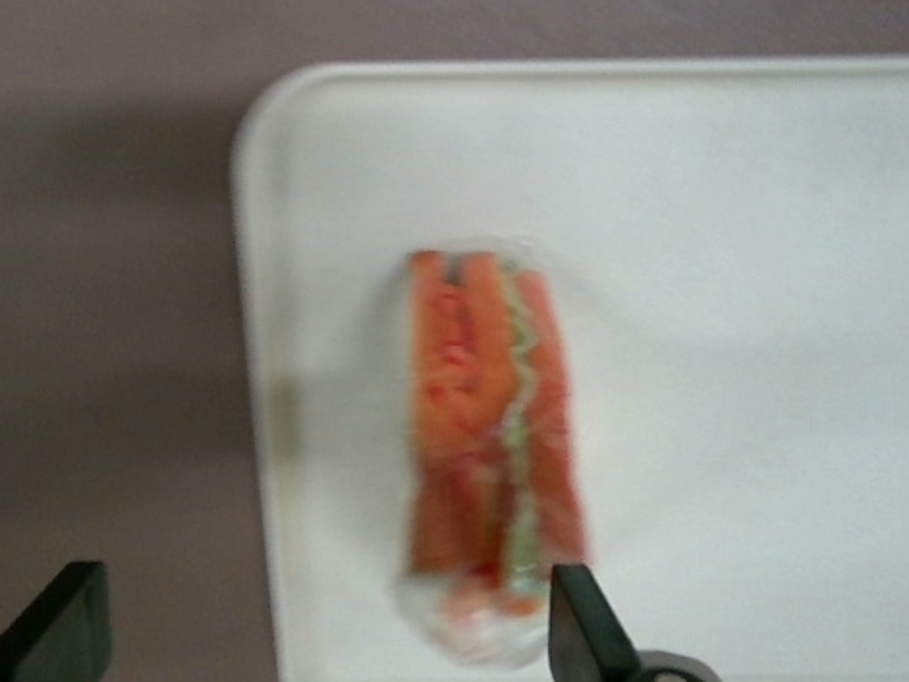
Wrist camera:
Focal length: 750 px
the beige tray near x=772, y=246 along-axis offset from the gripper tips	10.0 cm
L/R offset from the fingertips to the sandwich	3.9 cm to the right
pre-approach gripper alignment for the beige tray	14.2 cm to the right, 6.6 cm up
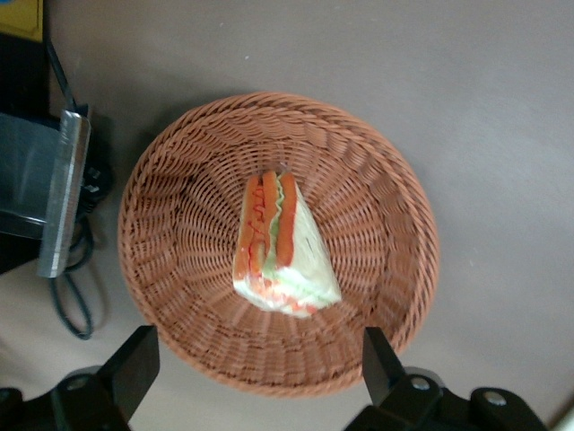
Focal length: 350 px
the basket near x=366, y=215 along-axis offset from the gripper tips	17.4 cm
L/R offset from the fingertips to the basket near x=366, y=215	8.6 cm to the right
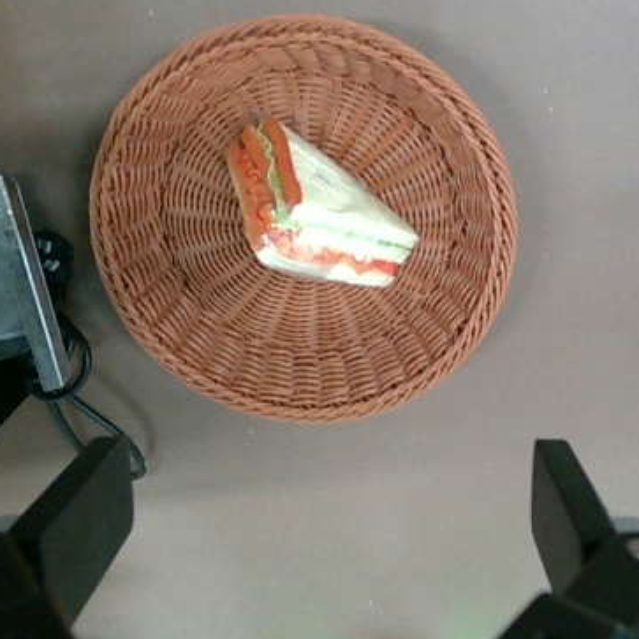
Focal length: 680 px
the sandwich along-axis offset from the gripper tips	23.5 cm
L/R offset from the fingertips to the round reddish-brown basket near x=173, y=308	14.9 cm to the left
